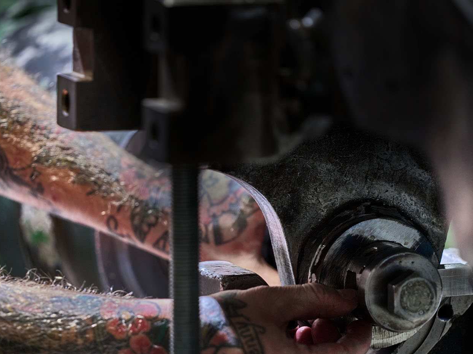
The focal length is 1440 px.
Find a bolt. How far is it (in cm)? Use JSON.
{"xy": [411, 298], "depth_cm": 110.9}
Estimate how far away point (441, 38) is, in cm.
88.4
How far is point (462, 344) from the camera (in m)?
1.295
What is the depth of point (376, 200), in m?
1.193
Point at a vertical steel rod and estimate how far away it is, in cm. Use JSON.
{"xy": [184, 345], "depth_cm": 100.7}
